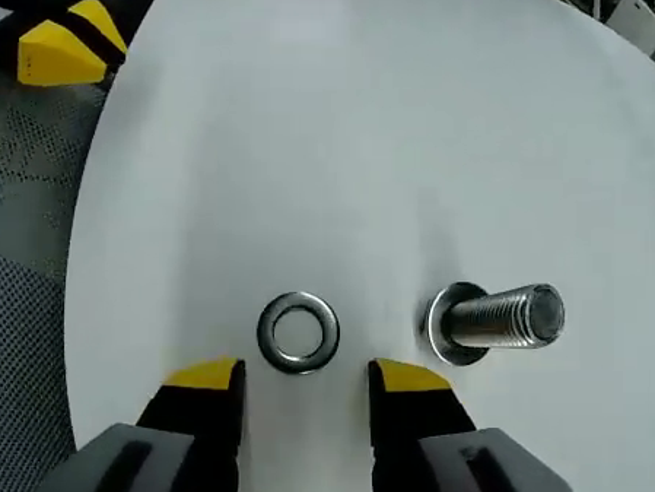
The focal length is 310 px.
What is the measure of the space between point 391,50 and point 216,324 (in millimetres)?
201

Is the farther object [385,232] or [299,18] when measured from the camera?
[299,18]

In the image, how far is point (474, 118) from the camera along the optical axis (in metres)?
0.167

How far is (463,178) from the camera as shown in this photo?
15.5 centimetres

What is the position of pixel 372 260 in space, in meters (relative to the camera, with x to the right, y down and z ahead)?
(0.021, 0.007, 0.140)

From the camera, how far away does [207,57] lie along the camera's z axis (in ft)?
0.561

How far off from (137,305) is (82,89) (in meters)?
0.167

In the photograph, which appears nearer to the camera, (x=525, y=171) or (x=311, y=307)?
(x=311, y=307)

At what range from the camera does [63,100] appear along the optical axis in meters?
0.135

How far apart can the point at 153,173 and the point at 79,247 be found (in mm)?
63

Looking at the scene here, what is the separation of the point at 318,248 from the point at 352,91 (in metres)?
0.098

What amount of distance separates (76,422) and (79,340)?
50 mm

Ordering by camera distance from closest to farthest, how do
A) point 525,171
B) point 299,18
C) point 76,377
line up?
point 76,377 → point 525,171 → point 299,18

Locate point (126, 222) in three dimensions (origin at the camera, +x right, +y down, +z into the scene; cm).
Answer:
(-10.6, -1.1, 13.8)

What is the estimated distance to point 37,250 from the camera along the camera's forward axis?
12.2 cm

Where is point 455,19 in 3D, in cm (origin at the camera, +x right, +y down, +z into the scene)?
(12.0, -19.3, 19.9)

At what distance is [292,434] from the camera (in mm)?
118

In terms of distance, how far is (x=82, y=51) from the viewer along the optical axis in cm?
7.8

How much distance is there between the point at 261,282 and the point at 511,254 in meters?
0.129

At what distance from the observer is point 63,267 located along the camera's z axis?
134 mm

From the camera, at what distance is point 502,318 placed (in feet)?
0.276

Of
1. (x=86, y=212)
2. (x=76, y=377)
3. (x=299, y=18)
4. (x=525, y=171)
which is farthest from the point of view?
(x=299, y=18)
